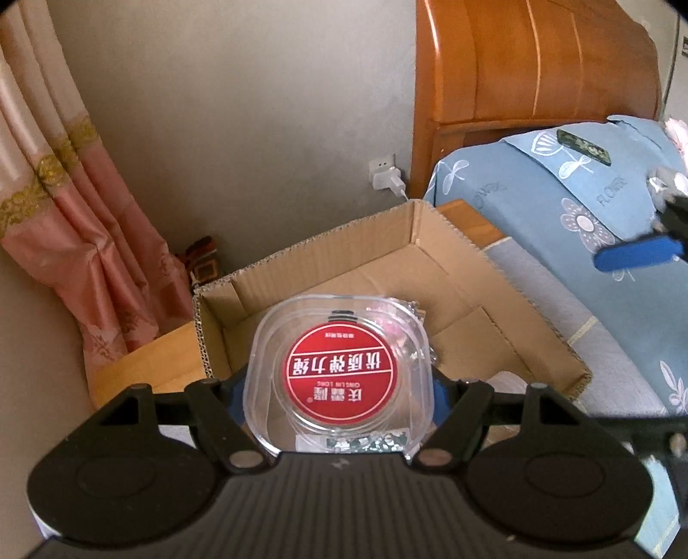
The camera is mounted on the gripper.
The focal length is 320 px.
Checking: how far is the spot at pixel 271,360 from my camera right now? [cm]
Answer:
12.6 cm
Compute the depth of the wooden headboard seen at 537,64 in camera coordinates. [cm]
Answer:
58.9 cm
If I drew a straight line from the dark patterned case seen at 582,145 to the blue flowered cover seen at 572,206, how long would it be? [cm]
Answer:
18.9 cm
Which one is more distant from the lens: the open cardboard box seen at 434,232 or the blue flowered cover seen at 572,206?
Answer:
The blue flowered cover
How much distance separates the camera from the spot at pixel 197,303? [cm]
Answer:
25.9 cm
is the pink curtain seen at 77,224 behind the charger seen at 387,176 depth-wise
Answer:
No
